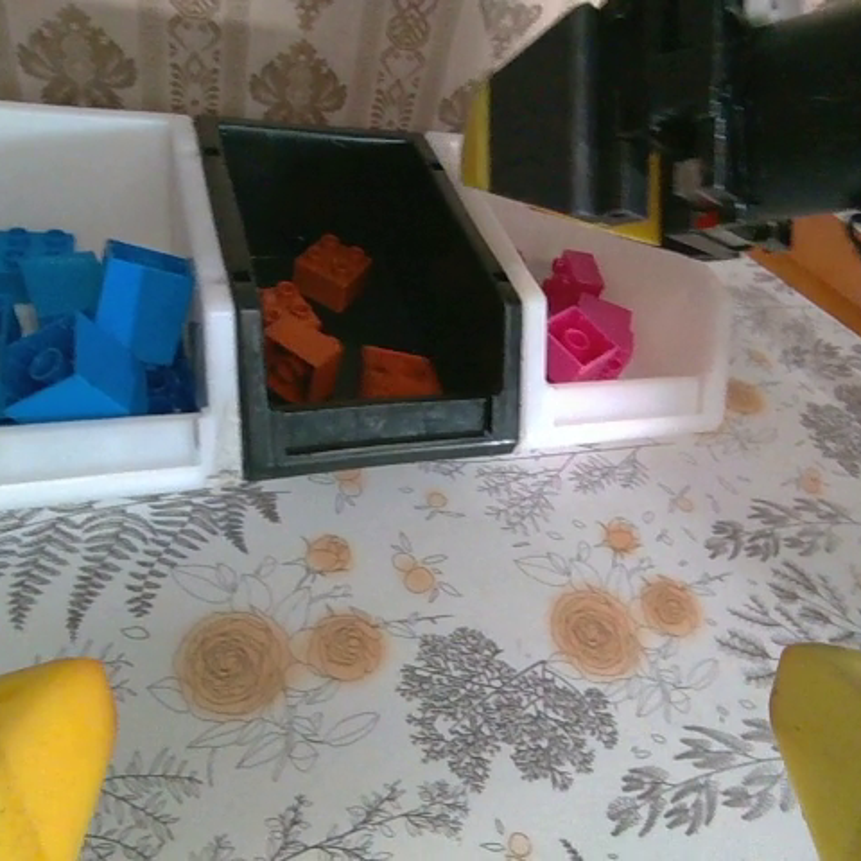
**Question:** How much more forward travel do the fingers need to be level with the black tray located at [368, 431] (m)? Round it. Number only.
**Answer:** 0.19

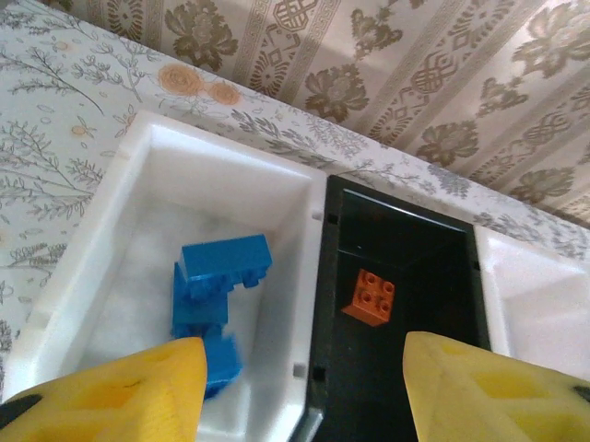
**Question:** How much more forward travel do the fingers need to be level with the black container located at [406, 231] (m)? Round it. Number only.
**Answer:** 0.17

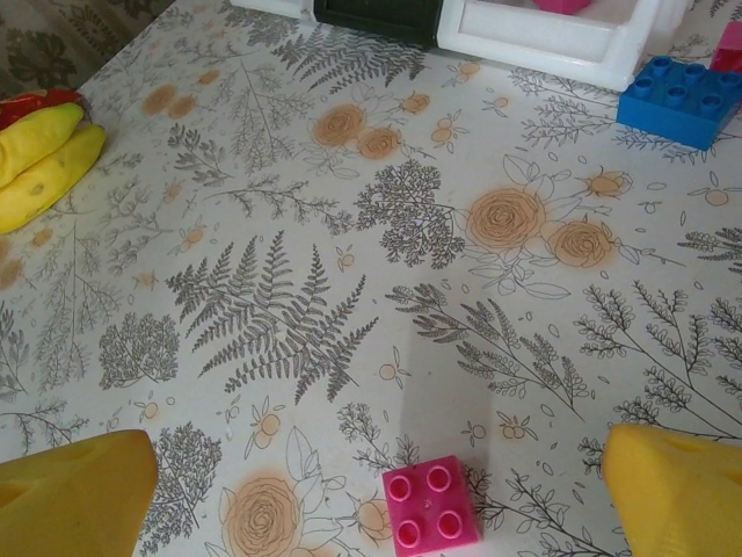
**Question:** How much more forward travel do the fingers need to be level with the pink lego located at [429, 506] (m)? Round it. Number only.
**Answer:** 0.05

